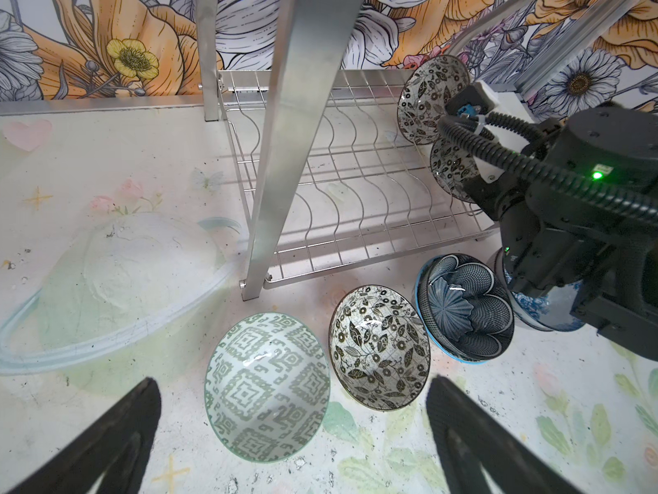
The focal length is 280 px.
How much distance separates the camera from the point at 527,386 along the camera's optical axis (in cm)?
41.8

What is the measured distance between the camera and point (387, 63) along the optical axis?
0.52 meters

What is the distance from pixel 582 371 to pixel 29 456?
67.1 centimetres

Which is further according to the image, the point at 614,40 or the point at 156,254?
the point at 614,40

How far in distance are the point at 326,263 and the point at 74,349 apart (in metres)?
0.29

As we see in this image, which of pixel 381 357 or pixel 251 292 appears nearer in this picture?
pixel 251 292

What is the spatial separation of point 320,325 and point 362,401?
96 millimetres

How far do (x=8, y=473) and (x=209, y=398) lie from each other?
7.19 inches

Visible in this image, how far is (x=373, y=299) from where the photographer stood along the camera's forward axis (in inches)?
13.64

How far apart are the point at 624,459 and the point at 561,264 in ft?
1.24

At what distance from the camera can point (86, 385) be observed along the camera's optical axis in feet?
0.83

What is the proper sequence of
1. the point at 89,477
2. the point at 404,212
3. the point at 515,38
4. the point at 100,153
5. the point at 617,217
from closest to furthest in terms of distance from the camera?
the point at 89,477 < the point at 617,217 < the point at 100,153 < the point at 404,212 < the point at 515,38

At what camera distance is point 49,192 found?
0.968 feet

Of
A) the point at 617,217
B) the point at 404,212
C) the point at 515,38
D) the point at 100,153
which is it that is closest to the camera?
the point at 617,217

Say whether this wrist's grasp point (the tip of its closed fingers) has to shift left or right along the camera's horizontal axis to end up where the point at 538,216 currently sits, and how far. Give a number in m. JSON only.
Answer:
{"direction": "right", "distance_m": 0.167}

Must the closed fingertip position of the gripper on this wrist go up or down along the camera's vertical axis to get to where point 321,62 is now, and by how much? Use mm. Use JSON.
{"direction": "up", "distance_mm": 100}

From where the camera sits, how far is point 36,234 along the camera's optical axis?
278 mm

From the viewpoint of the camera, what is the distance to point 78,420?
24.2 cm

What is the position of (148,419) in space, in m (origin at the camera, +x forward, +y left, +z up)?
(0.082, 0.056, -0.050)

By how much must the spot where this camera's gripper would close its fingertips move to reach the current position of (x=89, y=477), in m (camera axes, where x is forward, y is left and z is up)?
(-0.038, 0.040, 0.000)

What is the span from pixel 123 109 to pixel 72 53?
0.08 m

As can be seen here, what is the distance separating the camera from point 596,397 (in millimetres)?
447

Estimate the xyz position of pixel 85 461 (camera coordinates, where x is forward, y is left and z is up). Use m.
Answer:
(0.056, 0.054, -0.044)

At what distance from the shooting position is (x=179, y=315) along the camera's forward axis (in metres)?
0.30

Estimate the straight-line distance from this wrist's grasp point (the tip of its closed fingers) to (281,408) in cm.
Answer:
23.1

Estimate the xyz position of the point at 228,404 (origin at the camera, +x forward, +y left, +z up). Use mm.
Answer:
(272, 101, -147)
